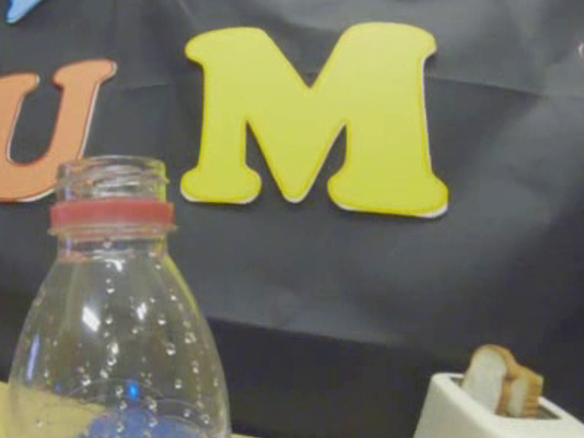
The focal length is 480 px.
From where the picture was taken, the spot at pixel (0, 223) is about 26.4 inches away.
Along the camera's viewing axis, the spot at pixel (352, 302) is 21.4 inches out.
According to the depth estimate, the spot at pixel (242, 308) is 22.4 inches from the camera.
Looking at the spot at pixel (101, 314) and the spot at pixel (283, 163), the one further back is the spot at pixel (283, 163).
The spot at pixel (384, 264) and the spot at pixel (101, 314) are 18.9 inches apart.
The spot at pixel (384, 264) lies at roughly 21.5 inches from the camera.
